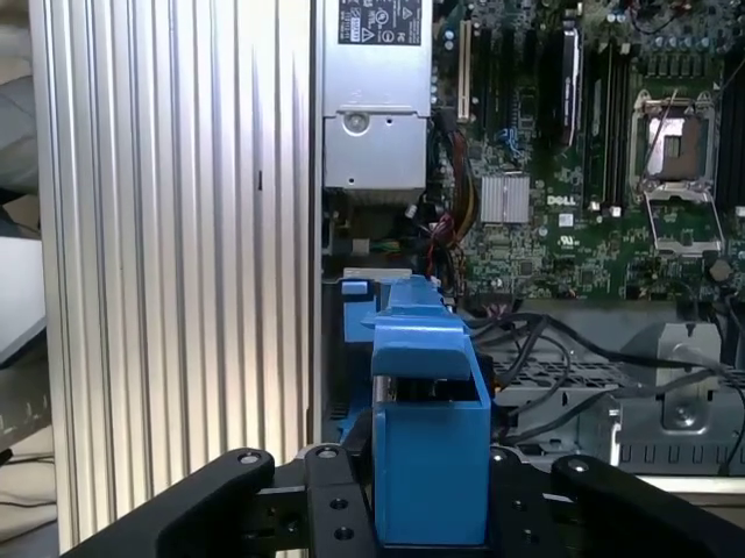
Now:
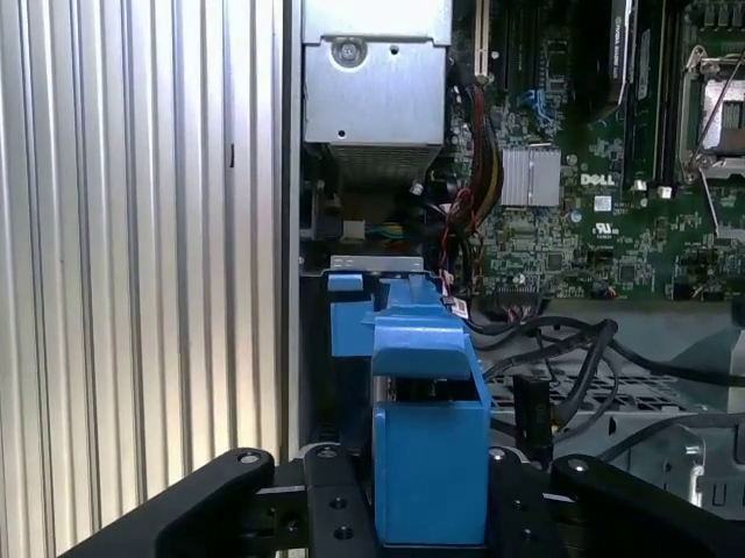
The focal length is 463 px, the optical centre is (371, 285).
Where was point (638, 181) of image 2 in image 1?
[593, 203]
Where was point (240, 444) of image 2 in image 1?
[267, 420]
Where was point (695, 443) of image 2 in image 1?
[616, 407]
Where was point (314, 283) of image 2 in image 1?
[330, 288]
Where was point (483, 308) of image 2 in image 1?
[467, 306]
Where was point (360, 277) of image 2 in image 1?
[365, 283]
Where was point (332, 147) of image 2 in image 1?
[344, 189]
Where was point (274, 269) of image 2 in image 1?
[294, 275]
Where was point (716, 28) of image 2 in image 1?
[657, 76]
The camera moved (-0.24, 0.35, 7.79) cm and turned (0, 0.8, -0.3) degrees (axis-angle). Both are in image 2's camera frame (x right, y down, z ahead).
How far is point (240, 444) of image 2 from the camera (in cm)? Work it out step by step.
Match in image 1: (267, 420)
Lens distortion: small
Corrected for the turn = (267, 420) rotated by (0, -0.8, 0.3) degrees = (259, 420)
Disparity in y = 420 − 444 = -24 px
Pixels from centre = 420 − 285 = 135 px
Depth = (focal length × move down − pixels from centre × move ahead) / disparity = (463 × 0.35 − 135 × 7.79) / (-24) = (162.05 − 1051.65) / (-24) = -889.6 / (-24) = 37.1 cm
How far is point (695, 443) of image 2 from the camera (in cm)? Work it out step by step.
Match in image 1: (616, 407)
Lens distortion: small
Corrected for the turn = (616, 407) rotated by (0, -0.8, 0.3) degrees = (607, 407)
Disparity in x = 607 − 695 = -88 px
Pixels from centre = 607 − 371 = 236 px
Depth = (focal length × move right − pixels from centre × move ahead) / disparity = (463 × (-0.24) − 236 × 7.79) / (-88) = (-111.12 − 1838.44) / (-88) = -1949.56 / (-88) = 22.2 cm
